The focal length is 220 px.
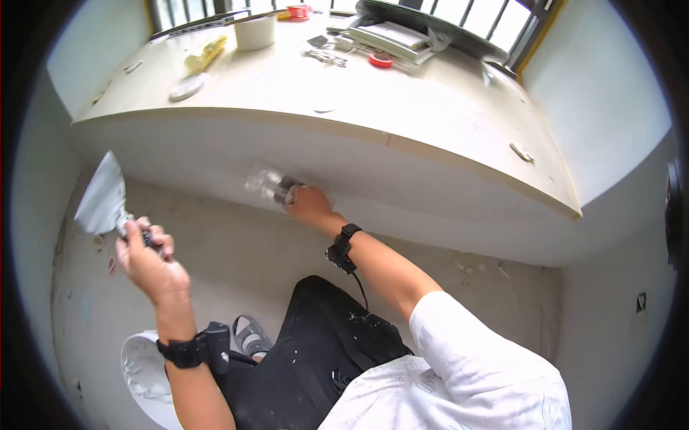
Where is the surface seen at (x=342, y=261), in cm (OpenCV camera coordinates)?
(-0.9, 9.6, 43.3)

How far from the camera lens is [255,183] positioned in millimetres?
496

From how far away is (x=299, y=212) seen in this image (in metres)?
0.449

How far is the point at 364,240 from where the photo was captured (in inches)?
15.41

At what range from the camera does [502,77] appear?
610 mm

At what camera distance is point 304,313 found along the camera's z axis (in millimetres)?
502

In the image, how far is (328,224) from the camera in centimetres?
41.5

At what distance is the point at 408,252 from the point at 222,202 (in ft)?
2.550

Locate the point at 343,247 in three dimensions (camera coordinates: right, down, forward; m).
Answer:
(-0.005, 0.061, 0.401)

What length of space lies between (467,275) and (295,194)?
78.0 centimetres

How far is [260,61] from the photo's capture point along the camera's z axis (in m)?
0.405

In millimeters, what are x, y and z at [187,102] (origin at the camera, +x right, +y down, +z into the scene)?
(-329, -229, 324)

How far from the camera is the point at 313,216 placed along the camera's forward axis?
1.425 feet

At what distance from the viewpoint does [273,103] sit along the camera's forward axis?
336 mm
